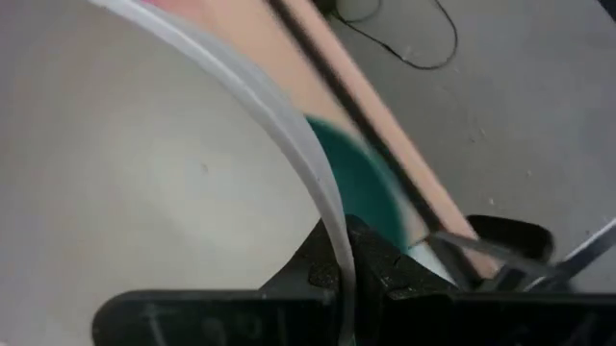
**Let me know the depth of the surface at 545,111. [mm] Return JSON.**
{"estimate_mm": 1134}

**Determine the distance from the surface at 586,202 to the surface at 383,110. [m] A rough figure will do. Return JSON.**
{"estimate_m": 1.25}

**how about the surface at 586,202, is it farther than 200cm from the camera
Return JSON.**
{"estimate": false}

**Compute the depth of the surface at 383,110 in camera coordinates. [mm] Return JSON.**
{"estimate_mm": 294}

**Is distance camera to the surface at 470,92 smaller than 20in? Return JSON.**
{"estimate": false}

